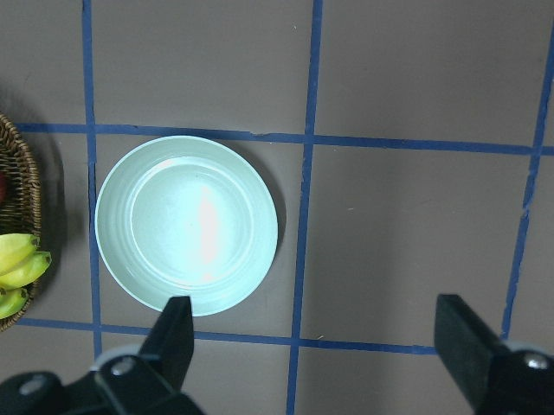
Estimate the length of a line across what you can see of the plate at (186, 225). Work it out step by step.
True size ≈ 19.5 cm
Edges: (96, 212), (277, 238)
Size in pixels = √((277 − 96)² + (238 − 212)²) = 183 px
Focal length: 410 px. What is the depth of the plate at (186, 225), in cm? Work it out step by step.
Depth = focal length × true size / size in pixels = 410 × 19.5 / 183 = 43.7 cm
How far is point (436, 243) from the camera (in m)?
0.446
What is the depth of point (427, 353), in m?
0.472
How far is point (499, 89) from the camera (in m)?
0.412
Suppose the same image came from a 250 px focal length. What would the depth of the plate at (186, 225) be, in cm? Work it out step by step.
Depth = focal length × true size / size in pixels = 250 × 19.5 / 183 = 26.6 cm
